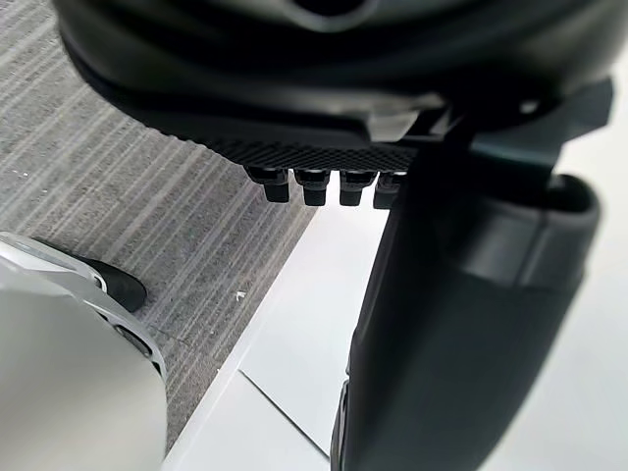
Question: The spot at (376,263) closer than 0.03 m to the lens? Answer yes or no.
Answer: no

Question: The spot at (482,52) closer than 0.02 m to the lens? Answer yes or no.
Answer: no

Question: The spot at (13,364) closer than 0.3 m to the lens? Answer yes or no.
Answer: yes

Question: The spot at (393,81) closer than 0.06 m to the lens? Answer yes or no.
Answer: yes

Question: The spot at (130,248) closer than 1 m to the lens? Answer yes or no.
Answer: yes

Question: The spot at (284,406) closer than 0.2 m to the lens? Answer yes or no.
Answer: no

